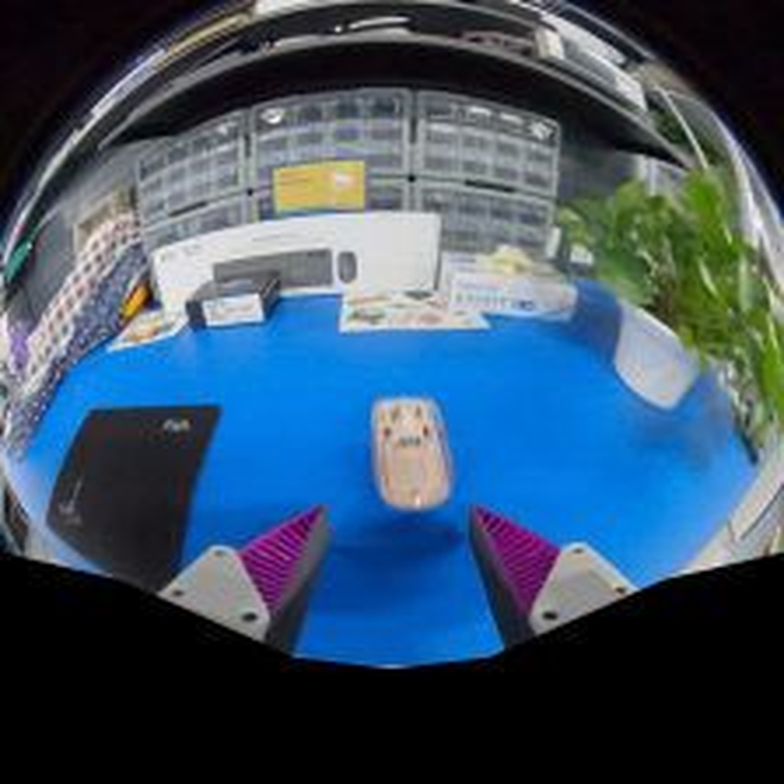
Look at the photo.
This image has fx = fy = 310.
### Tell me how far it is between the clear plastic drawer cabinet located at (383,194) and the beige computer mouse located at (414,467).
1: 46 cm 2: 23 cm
1

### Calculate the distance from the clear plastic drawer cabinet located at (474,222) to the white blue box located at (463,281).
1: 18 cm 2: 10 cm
1

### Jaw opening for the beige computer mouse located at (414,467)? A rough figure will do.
5 cm.

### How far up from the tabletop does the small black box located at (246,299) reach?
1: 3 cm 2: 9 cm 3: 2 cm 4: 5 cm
4

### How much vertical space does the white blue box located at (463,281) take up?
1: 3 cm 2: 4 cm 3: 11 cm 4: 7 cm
4

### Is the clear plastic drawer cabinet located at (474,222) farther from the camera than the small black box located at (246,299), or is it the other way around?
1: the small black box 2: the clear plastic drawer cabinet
2

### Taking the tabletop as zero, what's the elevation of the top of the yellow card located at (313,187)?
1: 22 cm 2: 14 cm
1

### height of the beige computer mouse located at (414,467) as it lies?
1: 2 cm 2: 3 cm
1

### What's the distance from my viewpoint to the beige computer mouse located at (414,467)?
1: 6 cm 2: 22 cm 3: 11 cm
2

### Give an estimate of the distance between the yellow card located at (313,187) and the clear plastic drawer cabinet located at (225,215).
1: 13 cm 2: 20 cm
2

